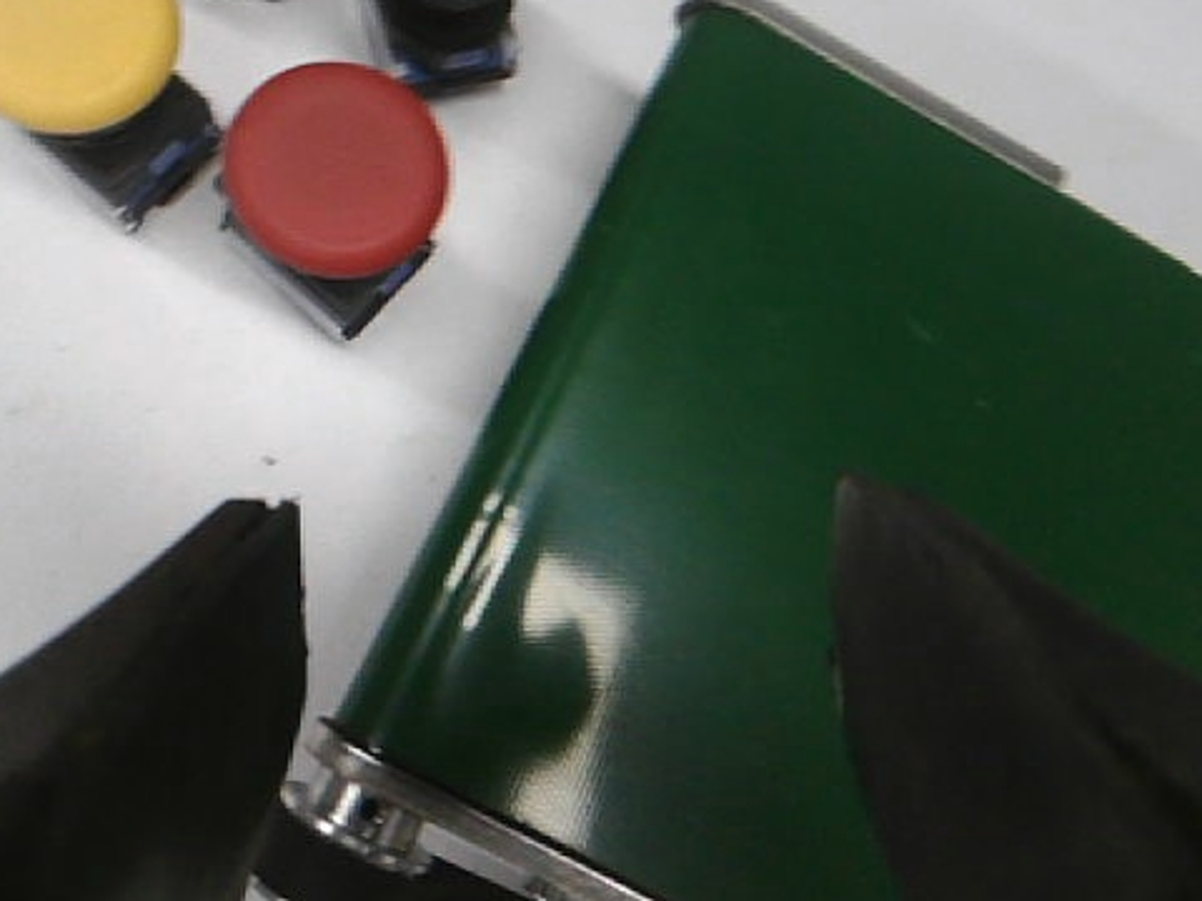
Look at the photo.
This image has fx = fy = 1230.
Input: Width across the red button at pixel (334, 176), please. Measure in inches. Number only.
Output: 1.5
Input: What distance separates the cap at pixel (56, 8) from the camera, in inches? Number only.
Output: 8.1
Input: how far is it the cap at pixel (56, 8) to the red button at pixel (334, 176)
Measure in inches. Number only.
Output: 2.1
